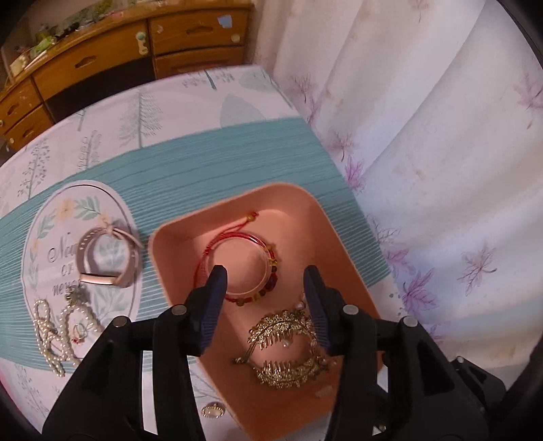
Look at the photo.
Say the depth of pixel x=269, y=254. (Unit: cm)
17.4
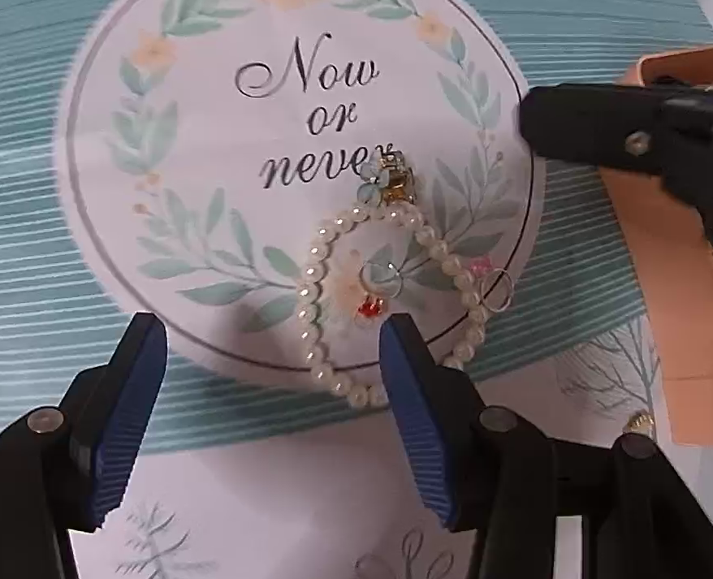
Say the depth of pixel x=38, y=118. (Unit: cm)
15.7
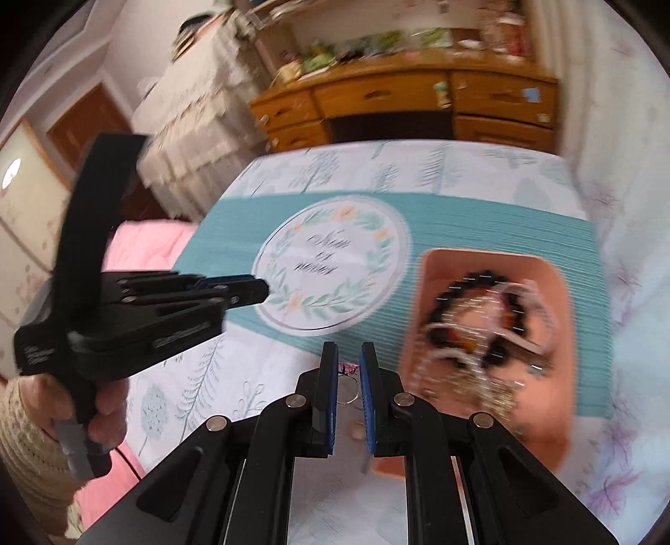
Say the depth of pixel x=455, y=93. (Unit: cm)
56.7
